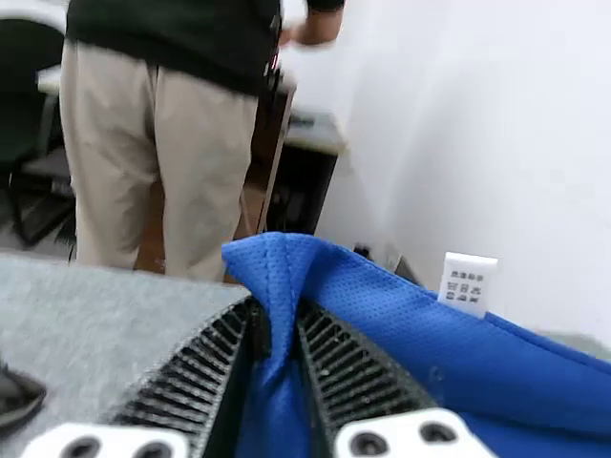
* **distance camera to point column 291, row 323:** 11.9 cm
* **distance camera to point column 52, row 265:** 60.9 cm
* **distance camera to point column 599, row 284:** 79.0 cm
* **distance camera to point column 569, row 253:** 85.8 cm
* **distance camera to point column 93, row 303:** 55.7 cm
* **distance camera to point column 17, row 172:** 160.3 cm
